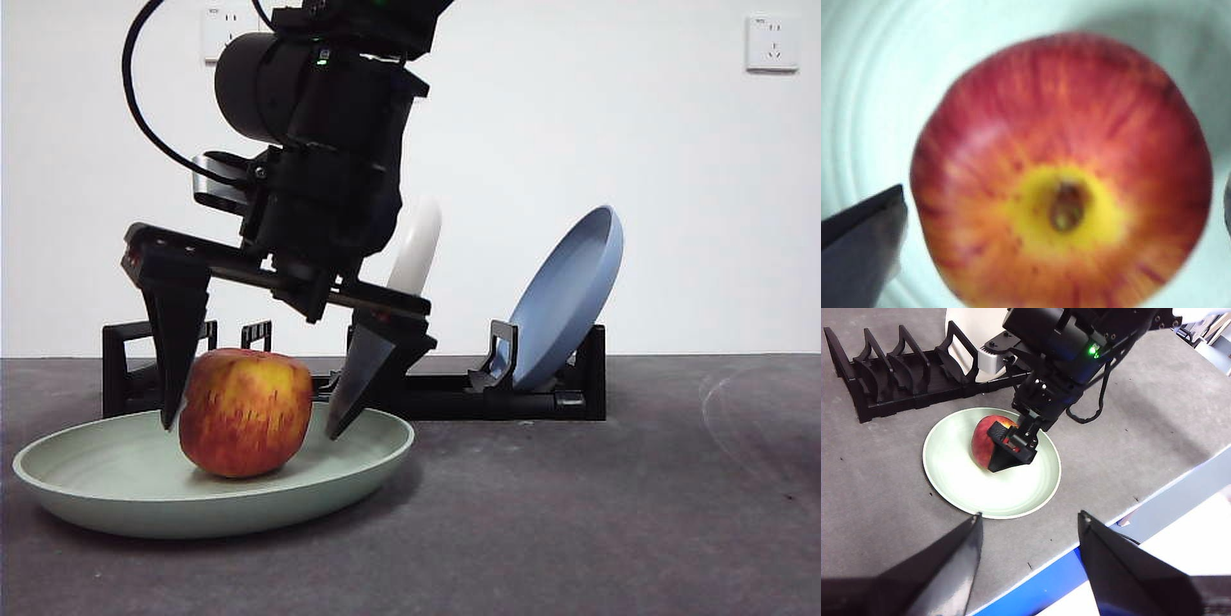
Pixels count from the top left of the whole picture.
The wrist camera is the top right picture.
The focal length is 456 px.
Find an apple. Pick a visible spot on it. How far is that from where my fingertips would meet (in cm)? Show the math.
Where the fingertips would meet: pixel (1070, 197), depth ≈ 13.4 cm
Apple: pixel (1059, 203), depth ≈ 9.4 cm
Forward = object depth - fingertip depth = 9.4 - 13.4 = -4.0 cm
Right of the fingertips ≈ -0.2 cm
Down from the fingertips ≈ -0.7 cm
Distance = √(forward² + right² + down²) = √((-4.0)² + (-0.2)² + (-0.7)²) = 4.1 cm
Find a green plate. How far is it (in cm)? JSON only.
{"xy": [860, 18], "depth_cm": 15.2}
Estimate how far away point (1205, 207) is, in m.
0.096
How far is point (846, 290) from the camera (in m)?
0.099
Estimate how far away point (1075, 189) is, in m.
0.093
